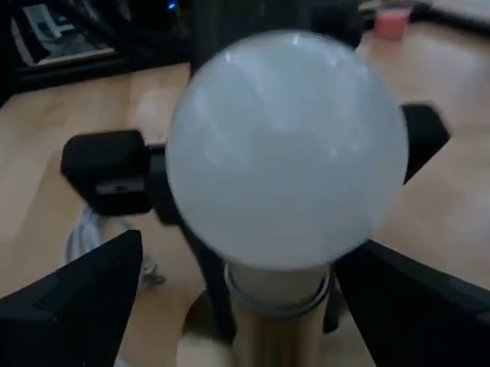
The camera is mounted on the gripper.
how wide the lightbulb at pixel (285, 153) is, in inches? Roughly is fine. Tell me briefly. The lightbulb at pixel (285, 153) is roughly 2in across.
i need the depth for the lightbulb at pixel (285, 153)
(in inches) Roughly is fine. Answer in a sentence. The distance from the camera to the lightbulb at pixel (285, 153) comes out to 3in.
